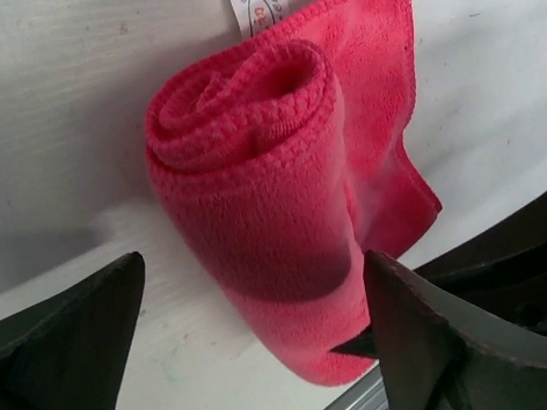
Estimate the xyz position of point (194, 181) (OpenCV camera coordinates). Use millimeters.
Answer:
(-20, -6, 113)

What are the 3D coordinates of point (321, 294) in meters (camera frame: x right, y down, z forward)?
(0.016, 0.029, 0.149)

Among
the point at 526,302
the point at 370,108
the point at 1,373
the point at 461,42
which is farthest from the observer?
the point at 461,42

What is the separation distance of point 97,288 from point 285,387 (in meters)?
0.213

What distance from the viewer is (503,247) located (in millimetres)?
177

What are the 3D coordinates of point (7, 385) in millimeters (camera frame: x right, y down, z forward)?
(-42, 29, 73)

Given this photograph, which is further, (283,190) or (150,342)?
(150,342)

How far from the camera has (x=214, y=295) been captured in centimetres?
21.0

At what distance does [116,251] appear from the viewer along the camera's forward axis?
0.539 feet

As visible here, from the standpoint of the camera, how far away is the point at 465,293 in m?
0.181

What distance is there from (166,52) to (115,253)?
0.073m

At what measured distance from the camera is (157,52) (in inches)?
5.50

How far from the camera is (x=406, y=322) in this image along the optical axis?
10.5cm

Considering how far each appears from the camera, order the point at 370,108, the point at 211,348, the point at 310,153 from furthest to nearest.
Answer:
the point at 211,348, the point at 370,108, the point at 310,153

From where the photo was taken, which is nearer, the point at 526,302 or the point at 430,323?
the point at 430,323

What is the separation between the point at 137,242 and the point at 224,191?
0.070 metres

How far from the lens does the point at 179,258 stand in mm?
185

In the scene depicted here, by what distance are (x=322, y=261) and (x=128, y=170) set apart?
0.071 metres

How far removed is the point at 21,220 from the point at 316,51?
0.101 m

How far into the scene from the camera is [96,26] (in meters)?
0.125

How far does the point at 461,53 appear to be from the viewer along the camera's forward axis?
0.251 metres

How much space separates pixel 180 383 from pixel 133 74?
15.2 centimetres

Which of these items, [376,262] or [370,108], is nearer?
[376,262]
